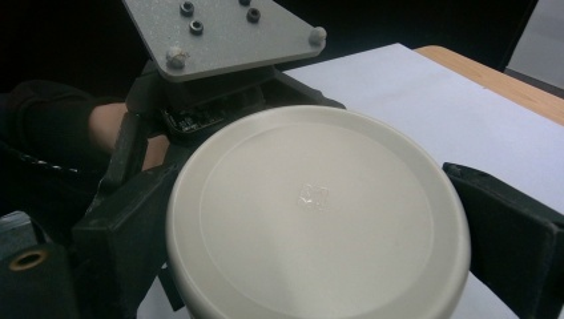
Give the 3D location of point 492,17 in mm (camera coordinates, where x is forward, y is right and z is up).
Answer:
(1039, 769, 517)

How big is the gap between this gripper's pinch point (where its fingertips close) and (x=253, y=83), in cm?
4.7

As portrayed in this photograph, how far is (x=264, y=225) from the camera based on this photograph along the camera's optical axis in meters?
0.07

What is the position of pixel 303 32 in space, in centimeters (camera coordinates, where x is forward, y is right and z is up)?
(11.6, 0.9, 5.2)

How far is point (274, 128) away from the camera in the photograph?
0.299 feet

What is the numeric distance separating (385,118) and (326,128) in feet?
1.08

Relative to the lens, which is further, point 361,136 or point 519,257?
point 361,136

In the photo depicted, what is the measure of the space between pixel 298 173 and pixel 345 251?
0.082 feet

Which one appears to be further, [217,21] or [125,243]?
[217,21]

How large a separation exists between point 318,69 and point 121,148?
1.430 ft

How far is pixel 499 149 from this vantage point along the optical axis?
0.33 m

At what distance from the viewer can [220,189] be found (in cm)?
7.8

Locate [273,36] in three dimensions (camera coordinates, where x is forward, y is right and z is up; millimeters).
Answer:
(111, -3, 48)

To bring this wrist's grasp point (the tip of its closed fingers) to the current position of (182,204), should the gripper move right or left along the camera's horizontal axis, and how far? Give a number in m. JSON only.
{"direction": "left", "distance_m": 0.034}

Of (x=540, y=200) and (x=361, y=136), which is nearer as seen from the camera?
(x=361, y=136)

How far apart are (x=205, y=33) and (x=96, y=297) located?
0.09 m

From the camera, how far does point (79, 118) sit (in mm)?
213

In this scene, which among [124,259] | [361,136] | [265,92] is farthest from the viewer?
[265,92]

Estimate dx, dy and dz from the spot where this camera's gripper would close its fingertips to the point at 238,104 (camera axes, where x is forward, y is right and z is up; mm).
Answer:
(26, -29, 35)

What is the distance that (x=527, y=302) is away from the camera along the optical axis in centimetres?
6.5

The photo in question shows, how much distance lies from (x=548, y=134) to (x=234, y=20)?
0.41m

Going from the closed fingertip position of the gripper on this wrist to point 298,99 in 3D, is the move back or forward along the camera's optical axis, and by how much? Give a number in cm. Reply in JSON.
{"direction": "forward", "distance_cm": 4.5}

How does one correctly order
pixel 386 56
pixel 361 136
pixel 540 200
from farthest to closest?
pixel 386 56 → pixel 540 200 → pixel 361 136

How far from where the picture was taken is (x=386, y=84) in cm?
45.7

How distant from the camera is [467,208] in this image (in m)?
0.08

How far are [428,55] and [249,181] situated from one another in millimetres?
583

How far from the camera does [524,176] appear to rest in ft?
0.98
